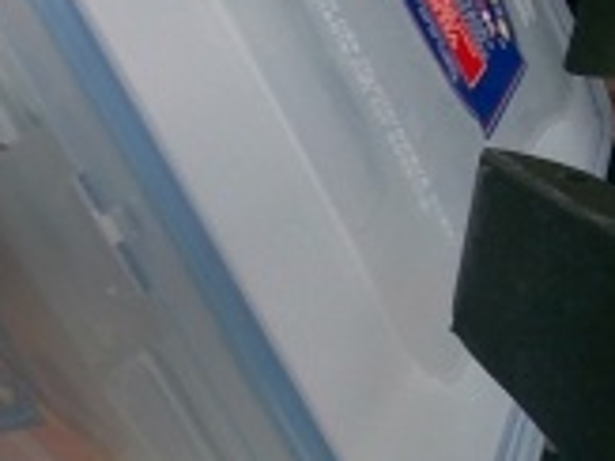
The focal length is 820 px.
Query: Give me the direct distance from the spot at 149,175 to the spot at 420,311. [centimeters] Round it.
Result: approximately 4 centimeters
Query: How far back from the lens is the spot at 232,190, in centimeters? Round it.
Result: approximately 8 centimeters
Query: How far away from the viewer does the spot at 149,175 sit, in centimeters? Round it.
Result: approximately 7 centimeters
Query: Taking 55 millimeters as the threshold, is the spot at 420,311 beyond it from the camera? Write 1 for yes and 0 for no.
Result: 1
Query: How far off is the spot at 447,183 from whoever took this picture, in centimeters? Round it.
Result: approximately 12 centimeters
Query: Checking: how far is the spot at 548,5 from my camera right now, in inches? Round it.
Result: approximately 8 inches
